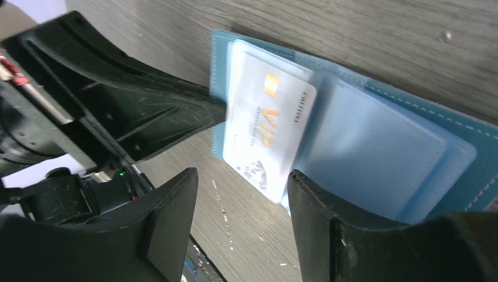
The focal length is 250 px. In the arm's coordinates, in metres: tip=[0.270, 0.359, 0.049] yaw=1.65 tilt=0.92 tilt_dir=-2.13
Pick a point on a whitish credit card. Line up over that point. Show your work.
Whitish credit card: pixel (273, 99)
Where the gripper would land: (265, 163)
Gap right in the picture ~ 0.006 m
Gap up in the picture ~ 0.043 m
Picture right, in the arm's axes = (cos(yaw), sin(yaw)) = (cos(1.65), sin(1.65)) = (-0.079, 0.997)
Picture up, in the arm's axes = (-sin(yaw), cos(yaw)) = (-0.997, -0.079)
Move = gap right * picture right + gap up * picture up = 0.006 * (-0.079, 0.997) + 0.043 * (-0.997, -0.079) = (-0.043, 0.003) m
New position = tip + move = (0.270, 0.359) + (-0.043, 0.003) = (0.227, 0.362) m
Length of the move = sqrt((-0.043)**2 + 0.003**2) = 0.043 m
Lined up before moving (within 0.02 m)? 0.043 >= 0.02, so no
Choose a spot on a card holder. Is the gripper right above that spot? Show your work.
Card holder: pixel (469, 196)
Where the gripper would land: (265, 163)
Gap right in the picture ~ 0.098 m
Gap up in the picture ~ 0.018 m (measured in the arm's xy plane; from this camera angle, the point appears below the landing spot)
Picture right, in the arm's axes = (cos(yaw), sin(yaw)) = (cos(1.65), sin(1.65)) = (-0.079, 0.997)
Picture up, in the arm's axes = (-sin(yaw), cos(yaw)) = (-0.997, -0.079)
Move = gap right * picture right + gap up * picture up = 0.098 * (-0.079, 0.997) + 0.018 * (-0.997, -0.079) = (-0.026, 0.096) m
New position = tip + move = (0.270, 0.359) + (-0.026, 0.096) = (0.244, 0.455) m
Length of the move = sqrt((-0.026)**2 + 0.096**2) = 0.099 m
Lined up (within 0.02 m)? 0.099 >= 0.02, so no
